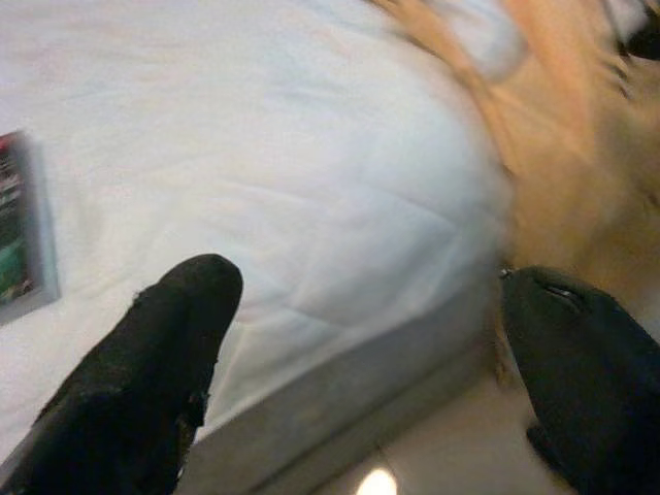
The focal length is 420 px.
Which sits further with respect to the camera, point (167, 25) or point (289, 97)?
point (167, 25)

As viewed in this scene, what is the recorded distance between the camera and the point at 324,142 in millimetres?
351

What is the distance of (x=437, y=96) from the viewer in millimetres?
359

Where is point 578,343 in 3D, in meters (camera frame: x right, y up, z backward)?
(0.042, -0.016, -0.072)

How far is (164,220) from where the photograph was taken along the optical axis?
0.336m

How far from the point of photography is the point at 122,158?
0.381 metres

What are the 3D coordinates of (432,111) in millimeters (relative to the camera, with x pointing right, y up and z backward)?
(84, 116, -354)

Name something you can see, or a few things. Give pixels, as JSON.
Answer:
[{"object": "floor", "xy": [376, 481]}]

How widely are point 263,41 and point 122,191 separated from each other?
0.680 feet

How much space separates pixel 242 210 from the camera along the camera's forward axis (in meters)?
0.332

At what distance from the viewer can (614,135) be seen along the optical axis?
0.364 m

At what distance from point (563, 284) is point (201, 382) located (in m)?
0.072

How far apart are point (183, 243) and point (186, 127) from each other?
0.126m

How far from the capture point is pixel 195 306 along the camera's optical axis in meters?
0.078

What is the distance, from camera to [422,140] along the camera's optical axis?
34.8 centimetres

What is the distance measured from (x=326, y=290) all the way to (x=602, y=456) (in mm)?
268

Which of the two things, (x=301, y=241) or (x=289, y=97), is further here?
(x=289, y=97)

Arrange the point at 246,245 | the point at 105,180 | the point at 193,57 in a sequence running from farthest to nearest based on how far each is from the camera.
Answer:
the point at 193,57
the point at 105,180
the point at 246,245
